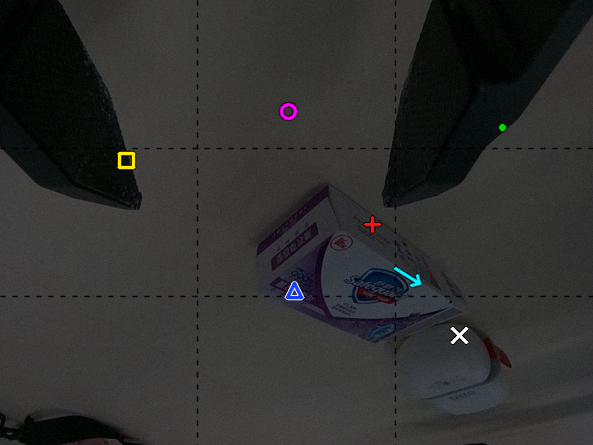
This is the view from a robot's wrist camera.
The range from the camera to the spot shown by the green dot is 6.2 cm.
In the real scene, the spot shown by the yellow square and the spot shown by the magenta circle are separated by 7.2 cm, point to point.
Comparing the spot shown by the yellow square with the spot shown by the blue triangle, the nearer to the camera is the spot shown by the yellow square.
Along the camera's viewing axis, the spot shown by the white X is 25.5 cm out.
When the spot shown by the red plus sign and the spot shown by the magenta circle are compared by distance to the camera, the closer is the spot shown by the magenta circle.
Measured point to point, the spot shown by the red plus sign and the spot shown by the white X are 13.2 cm apart.
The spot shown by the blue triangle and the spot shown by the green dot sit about 13.9 cm from each other.
